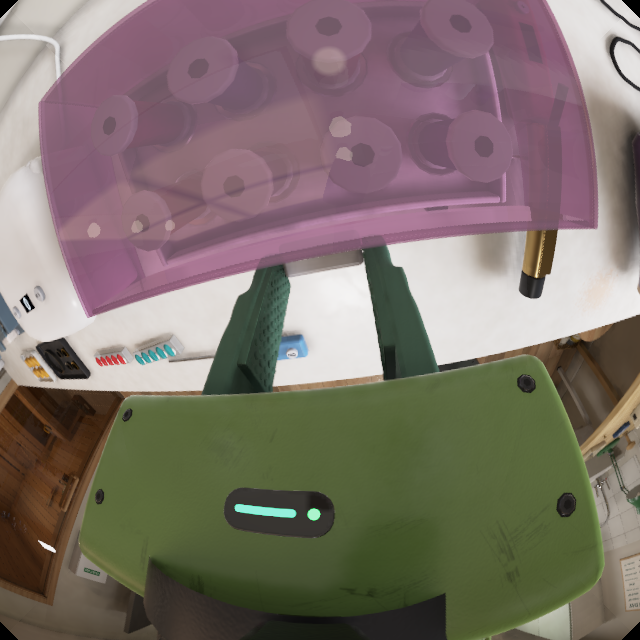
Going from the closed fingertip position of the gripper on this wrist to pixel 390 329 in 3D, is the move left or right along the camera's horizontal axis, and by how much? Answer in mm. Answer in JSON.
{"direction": "right", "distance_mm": 18}

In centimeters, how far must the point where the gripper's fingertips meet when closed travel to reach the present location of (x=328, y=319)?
12.5

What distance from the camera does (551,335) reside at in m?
0.26

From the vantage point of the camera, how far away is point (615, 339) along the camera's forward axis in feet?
2.87

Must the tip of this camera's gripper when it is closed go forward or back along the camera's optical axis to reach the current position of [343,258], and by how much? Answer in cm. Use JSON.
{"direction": "back", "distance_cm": 1.8}

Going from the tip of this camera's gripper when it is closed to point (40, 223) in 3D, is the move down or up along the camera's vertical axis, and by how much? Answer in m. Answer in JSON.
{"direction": "up", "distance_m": 0.038}

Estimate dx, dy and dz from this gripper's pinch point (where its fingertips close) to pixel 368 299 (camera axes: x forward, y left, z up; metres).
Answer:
(0.103, -0.043, -0.018)

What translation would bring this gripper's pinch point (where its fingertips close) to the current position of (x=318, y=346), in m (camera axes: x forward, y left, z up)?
(0.142, 0.004, -0.066)

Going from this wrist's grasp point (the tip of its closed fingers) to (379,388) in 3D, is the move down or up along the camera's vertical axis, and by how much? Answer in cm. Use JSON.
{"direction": "down", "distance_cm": 5.0}

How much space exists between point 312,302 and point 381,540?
228 mm

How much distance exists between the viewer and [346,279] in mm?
233

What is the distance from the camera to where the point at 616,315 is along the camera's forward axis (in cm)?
22.5

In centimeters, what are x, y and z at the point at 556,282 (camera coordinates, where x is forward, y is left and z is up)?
(21.2, -26.5, 4.2)

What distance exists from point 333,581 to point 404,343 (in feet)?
0.19

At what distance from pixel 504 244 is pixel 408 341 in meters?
0.21

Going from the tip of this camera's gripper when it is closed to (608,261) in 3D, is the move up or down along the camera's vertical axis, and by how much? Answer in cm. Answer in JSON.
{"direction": "up", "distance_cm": 3.6}

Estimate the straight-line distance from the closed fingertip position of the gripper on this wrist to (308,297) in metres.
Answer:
0.11

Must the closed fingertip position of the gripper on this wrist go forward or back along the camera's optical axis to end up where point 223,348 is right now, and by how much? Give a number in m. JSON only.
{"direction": "back", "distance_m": 0.057}

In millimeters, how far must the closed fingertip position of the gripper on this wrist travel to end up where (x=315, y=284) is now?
97

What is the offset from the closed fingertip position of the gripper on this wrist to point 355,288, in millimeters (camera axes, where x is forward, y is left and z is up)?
(97, -30, -9)
